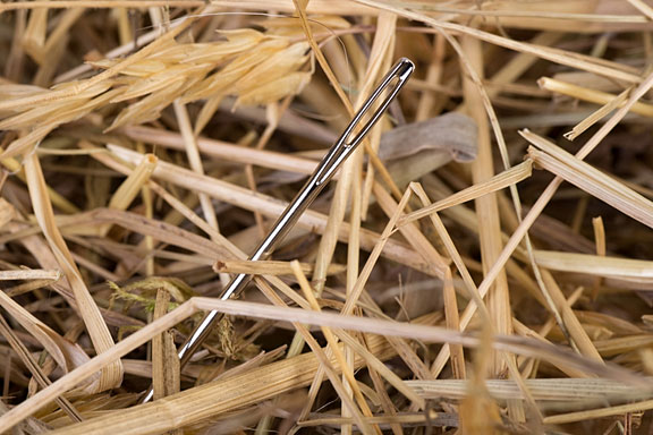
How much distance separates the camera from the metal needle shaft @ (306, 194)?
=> I'd estimate 12.6 centimetres.
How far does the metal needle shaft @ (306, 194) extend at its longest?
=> My estimate is 5.6 centimetres.
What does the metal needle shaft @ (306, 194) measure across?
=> 0.2 centimetres
